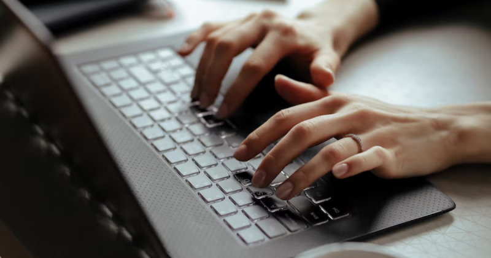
Prompt: Which is the closer of the two, the laptop keyboard at (x=206, y=147) or the spot at (x=441, y=26)?
Response: The laptop keyboard at (x=206, y=147)

Prompt: Say the depth of the spot at (x=394, y=10). A rough figure will do.
Response: 795 millimeters

Prompt: Can you tell if the spot at (x=216, y=59) is closer to the camera than the spot at (x=334, y=8)?
Response: Yes

